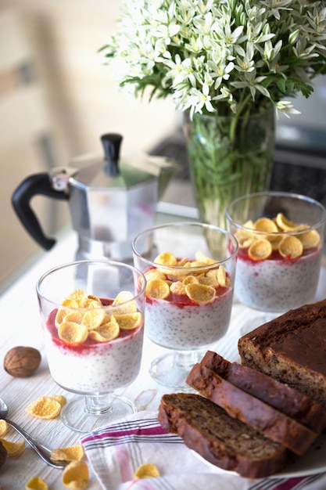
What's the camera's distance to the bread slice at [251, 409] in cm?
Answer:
Approx. 71.7 centimeters
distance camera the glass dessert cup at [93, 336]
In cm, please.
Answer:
Approx. 73.1 centimeters
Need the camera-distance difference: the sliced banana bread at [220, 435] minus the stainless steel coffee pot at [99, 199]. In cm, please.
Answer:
Approx. -21.8 centimeters
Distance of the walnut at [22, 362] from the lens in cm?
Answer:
Approx. 83.0 centimeters
